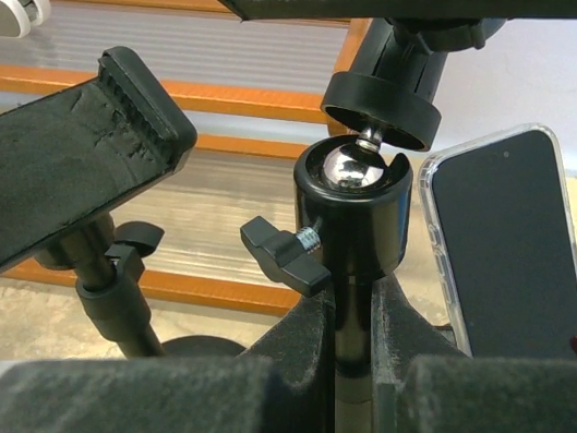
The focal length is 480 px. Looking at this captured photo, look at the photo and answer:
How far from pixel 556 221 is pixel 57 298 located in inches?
13.88

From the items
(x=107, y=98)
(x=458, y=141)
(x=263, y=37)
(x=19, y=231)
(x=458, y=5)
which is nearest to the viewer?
(x=458, y=5)

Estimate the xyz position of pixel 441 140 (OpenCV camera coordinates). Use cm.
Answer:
(15.9, -8.0, 47.7)

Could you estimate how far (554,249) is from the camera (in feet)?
0.72

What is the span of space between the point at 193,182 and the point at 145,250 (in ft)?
0.84

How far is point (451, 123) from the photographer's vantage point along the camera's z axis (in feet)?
1.51

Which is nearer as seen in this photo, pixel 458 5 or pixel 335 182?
pixel 458 5

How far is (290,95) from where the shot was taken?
0.27 m

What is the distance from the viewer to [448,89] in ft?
1.43

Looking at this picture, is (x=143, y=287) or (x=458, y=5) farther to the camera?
(x=143, y=287)

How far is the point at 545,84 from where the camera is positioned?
0.40m

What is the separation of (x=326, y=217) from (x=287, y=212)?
327mm

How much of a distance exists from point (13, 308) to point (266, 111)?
0.25 metres

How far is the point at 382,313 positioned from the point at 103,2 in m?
0.39

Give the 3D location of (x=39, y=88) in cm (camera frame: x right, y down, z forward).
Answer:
(-14.2, -7.4, 29.8)

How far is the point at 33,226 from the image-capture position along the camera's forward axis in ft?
0.42

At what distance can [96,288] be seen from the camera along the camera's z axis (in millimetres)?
193

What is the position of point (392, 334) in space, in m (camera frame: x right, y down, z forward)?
(0.020, 0.022, 0.087)

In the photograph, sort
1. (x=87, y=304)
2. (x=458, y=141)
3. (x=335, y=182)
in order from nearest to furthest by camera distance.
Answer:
(x=335, y=182)
(x=87, y=304)
(x=458, y=141)

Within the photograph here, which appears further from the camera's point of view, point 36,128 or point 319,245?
point 36,128

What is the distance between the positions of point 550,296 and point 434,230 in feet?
0.25

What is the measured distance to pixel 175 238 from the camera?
1.368 feet

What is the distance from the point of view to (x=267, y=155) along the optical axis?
473mm
